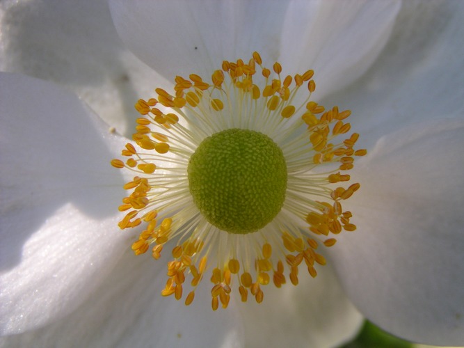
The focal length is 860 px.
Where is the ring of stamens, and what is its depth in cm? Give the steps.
Position in the image: (301, 194)
Edge pixels: (161, 292), (314, 81)
Apparent span = √((314 - 161)² + (292 - 81)²) = 261 px
True span ≈ 2.0 cm
Depth = focal length × true span / apparent span = 860 × 2.0 / 261 = 6.6 cm
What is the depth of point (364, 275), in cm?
6.7
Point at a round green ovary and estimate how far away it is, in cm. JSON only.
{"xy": [238, 180], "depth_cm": 6.2}
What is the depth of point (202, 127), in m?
0.068
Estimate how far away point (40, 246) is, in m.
0.064
